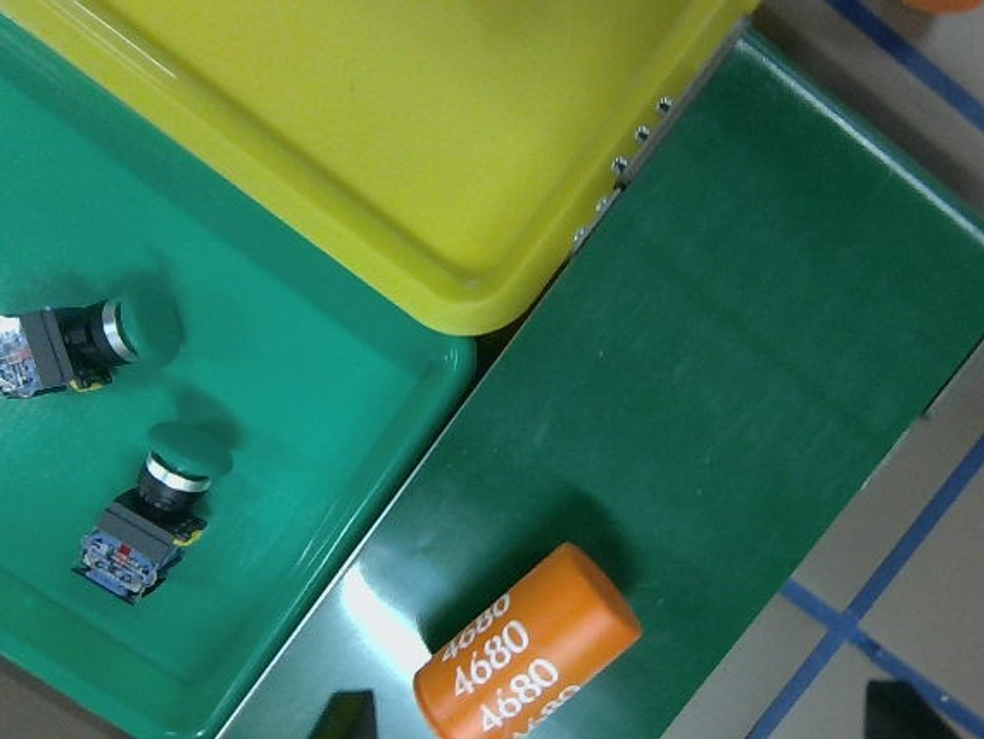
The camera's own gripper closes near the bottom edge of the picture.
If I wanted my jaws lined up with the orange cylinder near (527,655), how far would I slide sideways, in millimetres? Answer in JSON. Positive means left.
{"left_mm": 22}
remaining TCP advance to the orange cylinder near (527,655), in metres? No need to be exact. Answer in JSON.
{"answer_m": 0.12}
